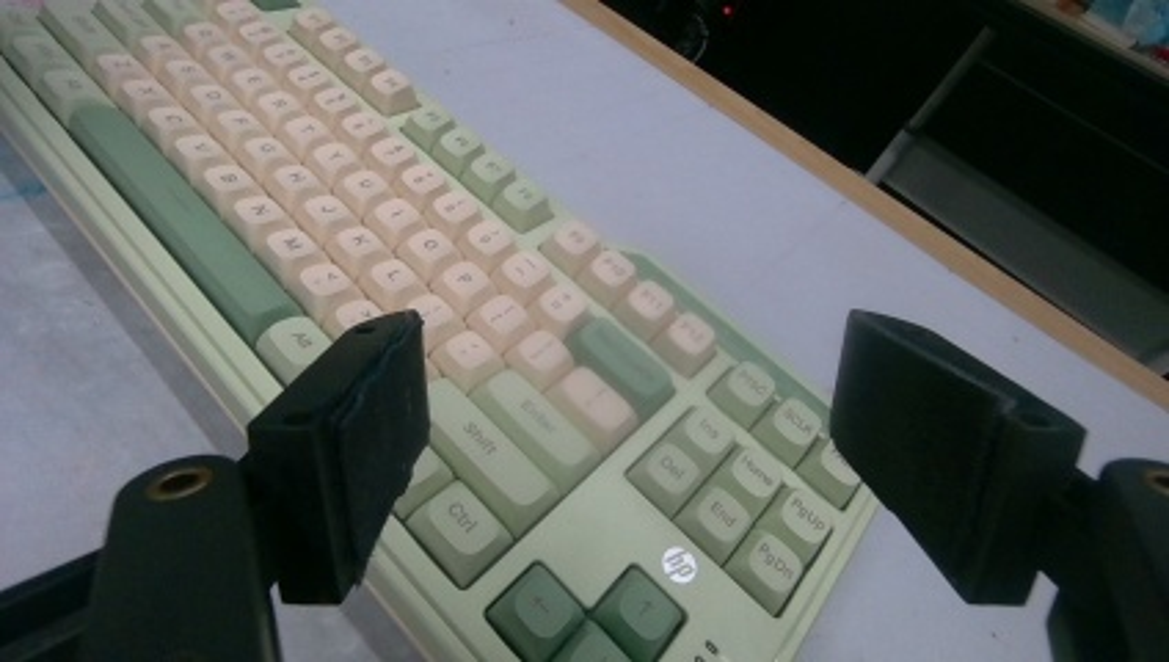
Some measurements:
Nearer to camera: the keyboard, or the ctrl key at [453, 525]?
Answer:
The ctrl key
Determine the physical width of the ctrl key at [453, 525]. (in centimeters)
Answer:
About 2.2 centimetres
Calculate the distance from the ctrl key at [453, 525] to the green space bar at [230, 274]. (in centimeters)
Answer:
About 10.4 centimetres
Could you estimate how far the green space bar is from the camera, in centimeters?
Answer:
About 18.0 centimetres
